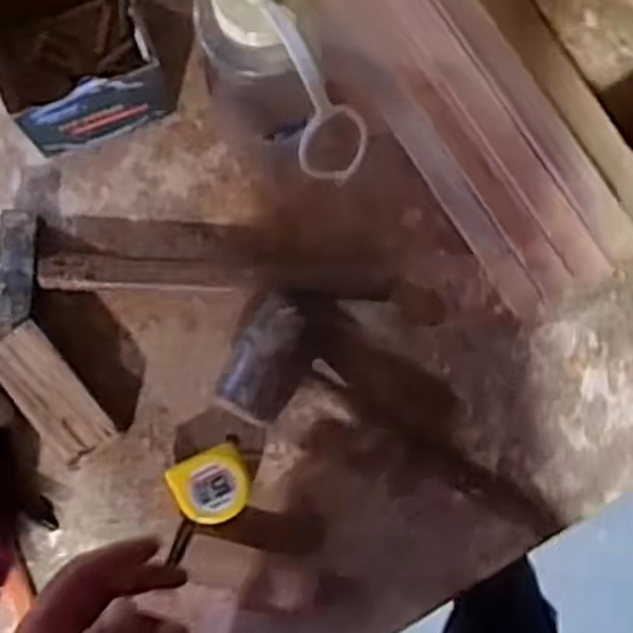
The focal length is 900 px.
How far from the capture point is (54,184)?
0.852 metres

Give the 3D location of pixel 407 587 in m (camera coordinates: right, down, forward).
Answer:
(0.084, 0.251, 0.820)

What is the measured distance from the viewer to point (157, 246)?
2.815ft

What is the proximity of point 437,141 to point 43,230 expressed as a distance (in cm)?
36.0

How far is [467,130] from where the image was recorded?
29.47 inches

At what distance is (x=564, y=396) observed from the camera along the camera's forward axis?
2.756ft

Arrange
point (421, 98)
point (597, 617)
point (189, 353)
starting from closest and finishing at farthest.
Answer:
point (421, 98) < point (189, 353) < point (597, 617)

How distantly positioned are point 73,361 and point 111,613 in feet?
1.223

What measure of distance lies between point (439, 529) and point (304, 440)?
0.150 m

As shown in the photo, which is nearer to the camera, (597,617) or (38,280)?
(38,280)

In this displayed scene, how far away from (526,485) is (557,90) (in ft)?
1.157

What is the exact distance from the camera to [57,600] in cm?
49.5

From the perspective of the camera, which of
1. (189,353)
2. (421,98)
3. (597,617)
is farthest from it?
(597,617)

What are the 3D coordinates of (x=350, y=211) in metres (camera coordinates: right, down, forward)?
(0.032, -0.099, 0.853)

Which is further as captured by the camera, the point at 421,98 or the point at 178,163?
the point at 178,163

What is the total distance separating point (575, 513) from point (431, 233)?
0.294m

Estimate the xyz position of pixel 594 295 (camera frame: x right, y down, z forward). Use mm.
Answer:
(265, -20, 859)

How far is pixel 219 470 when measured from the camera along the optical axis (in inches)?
30.96

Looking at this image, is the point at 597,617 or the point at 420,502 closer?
the point at 420,502

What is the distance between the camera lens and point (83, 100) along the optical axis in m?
0.757

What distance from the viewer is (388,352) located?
82.6cm

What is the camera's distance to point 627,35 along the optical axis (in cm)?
90.1

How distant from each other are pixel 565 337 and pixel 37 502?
0.512 meters
